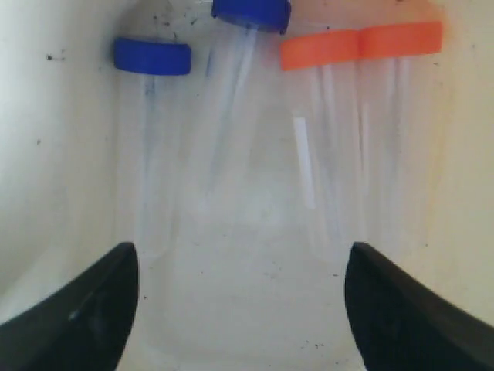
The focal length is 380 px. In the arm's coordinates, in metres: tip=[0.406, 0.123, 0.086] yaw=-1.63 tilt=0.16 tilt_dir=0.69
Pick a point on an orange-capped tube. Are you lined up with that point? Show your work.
Orange-capped tube: at (398, 65)
Where the gripper would land: (260, 188)
Error right in the image ≈ 0.066 m
Error up in the image ≈ 0.067 m
Image right, in the arm's axes = (cos(yaw), sin(yaw)) = (cos(-1.63), sin(-1.63)) = (-0.059, -0.998)
Image up, in the arm's axes = (-sin(yaw), cos(yaw)) = (0.998, -0.059)
Move = error right × image right + error up × image up = 0.066 × (-0.059, -0.998) + 0.067 × (0.998, -0.059) = (0.063, -0.070) m
Target = tip + move = (0.406, 0.123) + (0.063, -0.070) = (0.469, 0.053) m
Distance to move = √(0.063² + (-0.070)²) = 0.094 m
Lined up (within 0.02 m)? 0.094 ≥ 0.02, so no
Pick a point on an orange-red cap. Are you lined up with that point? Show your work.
Orange-red cap: at (335, 46)
Where the gripper would land: (260, 188)
Error right in the image ≈ 0.032 m
Error up in the image ≈ 0.073 m
Image right, in the arm's axes = (cos(yaw), sin(yaw)) = (cos(-1.63), sin(-1.63)) = (-0.059, -0.998)
Image up, in the arm's axes = (-sin(yaw), cos(yaw)) = (0.998, -0.059)
Move = error right × image right + error up × image up = 0.032 × (-0.059, -0.998) + 0.073 × (0.998, -0.059) = (0.071, -0.036) m
Target = tip + move = (0.406, 0.123) + (0.071, -0.036) = (0.477, 0.087) m
Distance to move = √(0.071² + (-0.036)²) = 0.080 m
Lined up (within 0.02 m)? 0.080 ≥ 0.02, so no
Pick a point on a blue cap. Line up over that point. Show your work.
Blue cap: at (157, 57)
Where the gripper would land: (260, 188)
Error right in the image ≈ -0.045 m
Error up in the image ≈ 0.066 m
Image right, in the arm's axes = (cos(yaw), sin(yaw)) = (cos(-1.63), sin(-1.63)) = (-0.059, -0.998)
Image up, in the arm's axes = (-sin(yaw), cos(yaw)) = (0.998, -0.059)
Move = error right × image right + error up × image up = -0.045 × (-0.059, -0.998) + 0.066 × (0.998, -0.059) = (0.069, 0.041) m
Target = tip + move = (0.406, 0.123) + (0.069, 0.041) = (0.475, 0.164) m
Distance to move = √(0.069² + 0.041²) = 0.080 m
Lined up to begin with (within 0.02 m)? 0.080 ≥ 0.02, so no
